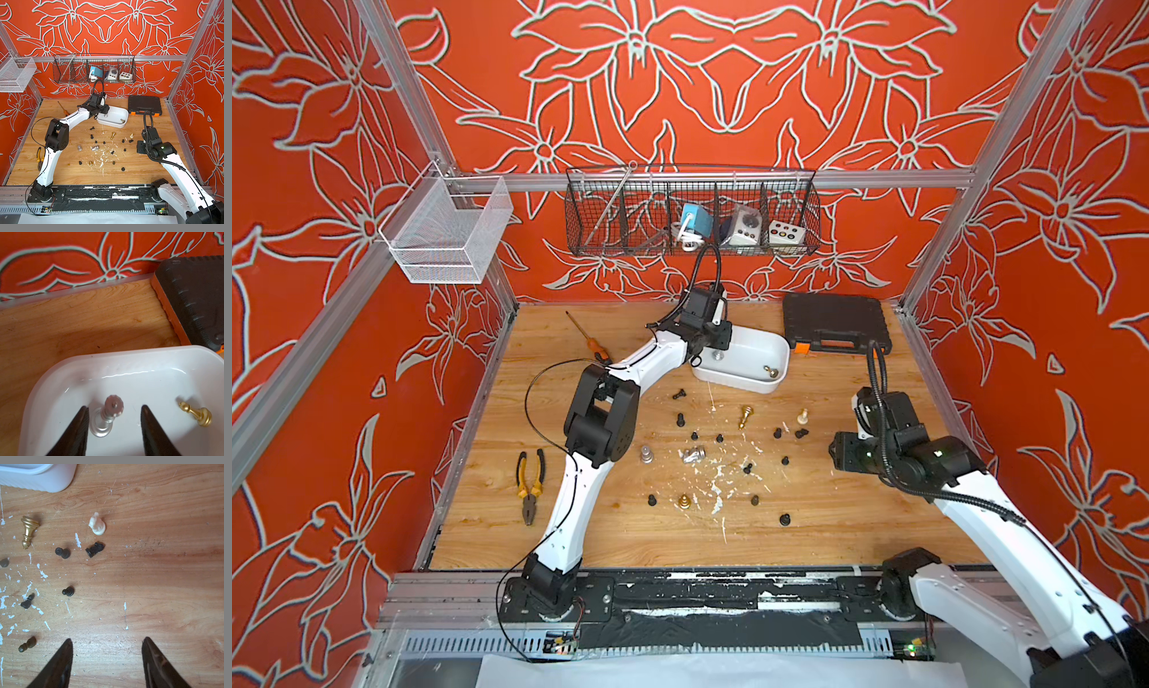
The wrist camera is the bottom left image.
> What forward advance puts the fingertips level with the cream knight seen at (97, 524), in inches? Round it. Answer in JSON.
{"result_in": 6}
> left or right of the jaws: the cream knight seen at (97, 524)
Answer in JSON.
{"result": "left"}
